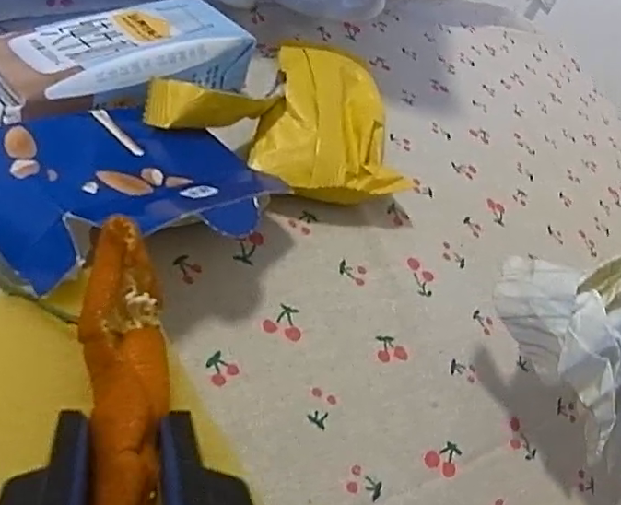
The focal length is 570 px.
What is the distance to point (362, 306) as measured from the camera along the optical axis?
0.717 ft

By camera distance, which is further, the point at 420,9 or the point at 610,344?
the point at 420,9

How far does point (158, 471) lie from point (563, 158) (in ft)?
1.181

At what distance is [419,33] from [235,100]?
0.784ft

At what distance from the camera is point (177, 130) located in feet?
0.696

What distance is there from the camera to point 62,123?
0.585ft

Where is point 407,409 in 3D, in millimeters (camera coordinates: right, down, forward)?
(37, 54, 198)

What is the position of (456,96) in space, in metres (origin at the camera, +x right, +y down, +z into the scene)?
(0.102, -0.101, 0.361)

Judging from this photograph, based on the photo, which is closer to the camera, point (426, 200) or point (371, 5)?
point (426, 200)

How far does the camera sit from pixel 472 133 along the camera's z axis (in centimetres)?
33.8

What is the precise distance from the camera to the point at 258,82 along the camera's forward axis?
0.935 feet

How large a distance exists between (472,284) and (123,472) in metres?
0.189

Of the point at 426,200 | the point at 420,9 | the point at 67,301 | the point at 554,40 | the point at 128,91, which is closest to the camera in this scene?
the point at 67,301

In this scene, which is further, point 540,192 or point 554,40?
point 554,40

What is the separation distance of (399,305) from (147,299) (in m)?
0.124

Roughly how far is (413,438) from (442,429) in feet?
0.047

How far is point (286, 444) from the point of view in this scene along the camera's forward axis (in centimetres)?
17.2

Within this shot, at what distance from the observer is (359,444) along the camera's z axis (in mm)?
182

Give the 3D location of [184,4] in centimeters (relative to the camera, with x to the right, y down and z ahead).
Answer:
(-5.3, -12.0, 25.1)

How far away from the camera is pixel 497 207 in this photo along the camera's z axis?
0.977 ft

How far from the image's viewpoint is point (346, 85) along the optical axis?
283 millimetres

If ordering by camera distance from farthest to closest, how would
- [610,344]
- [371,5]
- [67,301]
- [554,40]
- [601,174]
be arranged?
[554,40] > [601,174] > [371,5] > [610,344] > [67,301]

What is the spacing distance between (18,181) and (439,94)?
276mm
